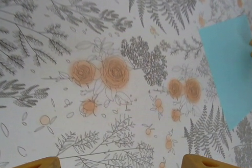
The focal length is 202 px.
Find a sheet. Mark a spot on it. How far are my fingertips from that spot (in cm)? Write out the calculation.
Where the fingertips would meet: pixel (121, 165), depth ≈ 9.3 cm
Sheet: pixel (231, 65), depth ≈ 39.7 cm
Ahead = object depth - fingertip depth = 39.7 - 9.3 = 30.4 cm
Right of the fingertips ≈ 22.6 cm
Down from the fingertips ≈ -8.5 cm
Total distance = √(ahead² + right² + down²) = √(30.4² + 22.6² + (-8.5)²) = 38.8 cm
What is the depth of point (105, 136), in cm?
23.0
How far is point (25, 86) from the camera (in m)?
0.189
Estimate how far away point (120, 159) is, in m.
0.238
